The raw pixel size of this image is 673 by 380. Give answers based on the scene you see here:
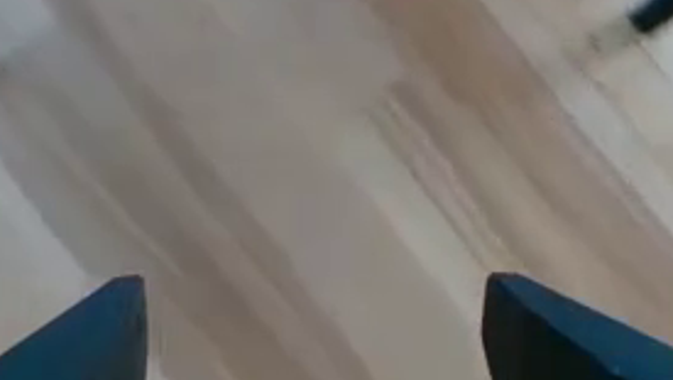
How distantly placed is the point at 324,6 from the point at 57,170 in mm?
107

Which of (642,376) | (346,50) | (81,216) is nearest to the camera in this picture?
(642,376)

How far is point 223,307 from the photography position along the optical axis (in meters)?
0.254

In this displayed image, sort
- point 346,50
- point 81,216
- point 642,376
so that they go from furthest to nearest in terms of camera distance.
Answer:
1. point 346,50
2. point 81,216
3. point 642,376

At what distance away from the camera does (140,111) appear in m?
0.259

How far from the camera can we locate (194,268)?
0.254m

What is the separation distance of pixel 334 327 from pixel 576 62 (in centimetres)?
12.9

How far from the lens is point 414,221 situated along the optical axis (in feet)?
0.892

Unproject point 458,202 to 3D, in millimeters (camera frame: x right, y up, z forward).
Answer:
(40, -4, 276)

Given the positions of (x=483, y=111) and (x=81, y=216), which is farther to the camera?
(x=483, y=111)

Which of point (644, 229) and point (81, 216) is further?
point (644, 229)

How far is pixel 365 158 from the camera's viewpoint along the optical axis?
27.2 centimetres

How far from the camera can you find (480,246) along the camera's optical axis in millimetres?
275

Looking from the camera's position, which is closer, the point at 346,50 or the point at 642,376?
the point at 642,376

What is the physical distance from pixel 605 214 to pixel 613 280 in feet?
0.075

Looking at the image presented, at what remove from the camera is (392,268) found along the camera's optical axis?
0.878ft

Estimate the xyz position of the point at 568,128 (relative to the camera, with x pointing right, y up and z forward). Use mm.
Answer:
(80, 22, 289)

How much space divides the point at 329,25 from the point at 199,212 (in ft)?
0.260

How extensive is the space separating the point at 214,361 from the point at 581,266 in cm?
12.9

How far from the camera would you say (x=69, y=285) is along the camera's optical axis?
245mm

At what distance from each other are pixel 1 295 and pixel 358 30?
14.8 cm

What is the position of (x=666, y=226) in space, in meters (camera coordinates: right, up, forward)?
(0.114, -0.013, 0.290)

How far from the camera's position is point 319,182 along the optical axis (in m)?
0.267
